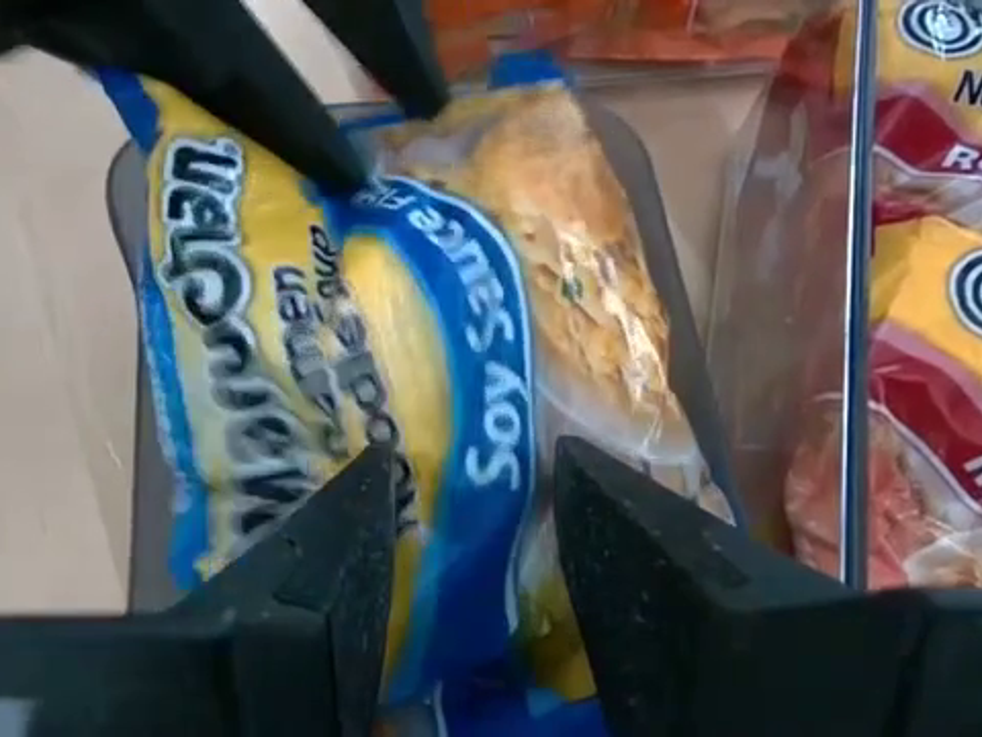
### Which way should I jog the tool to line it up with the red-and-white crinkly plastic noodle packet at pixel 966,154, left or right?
The answer is right.

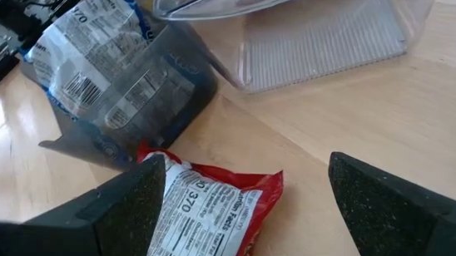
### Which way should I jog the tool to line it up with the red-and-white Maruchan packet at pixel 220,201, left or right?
The answer is left.

